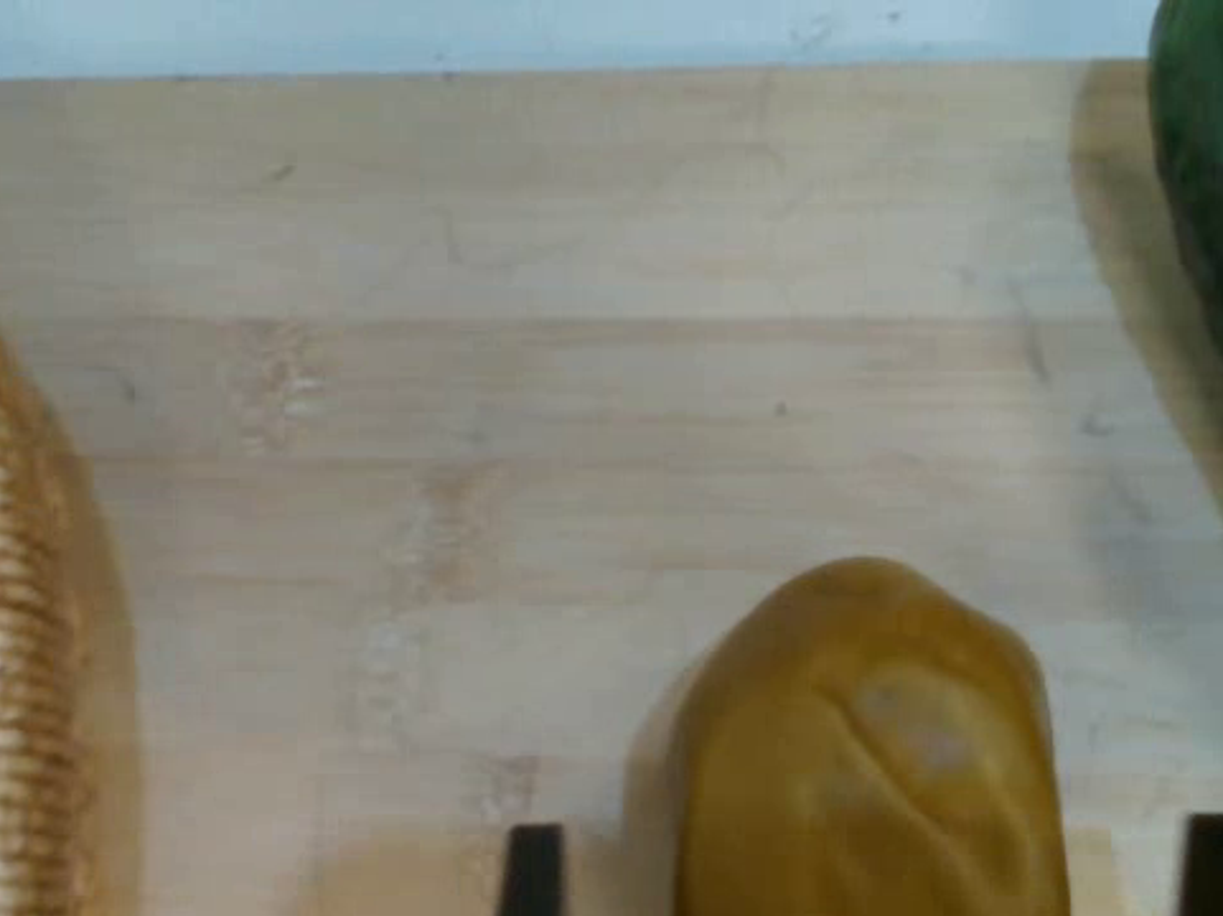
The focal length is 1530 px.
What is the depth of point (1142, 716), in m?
0.234
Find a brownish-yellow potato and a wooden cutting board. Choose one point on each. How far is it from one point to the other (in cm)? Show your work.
Brownish-yellow potato: at (873, 871), depth ≈ 17.8 cm
Wooden cutting board: at (466, 388), depth ≈ 25.7 cm
Gap in the image plane ≈ 8.6 cm
Depth gap = 25.7 - 17.8 = 7.9 cm
Distance = √(gap in the image plane² + depth gap²) = √(8.6² + 7.9²) = 11.7 cm
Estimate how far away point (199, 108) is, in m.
0.274
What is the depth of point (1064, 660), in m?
0.237
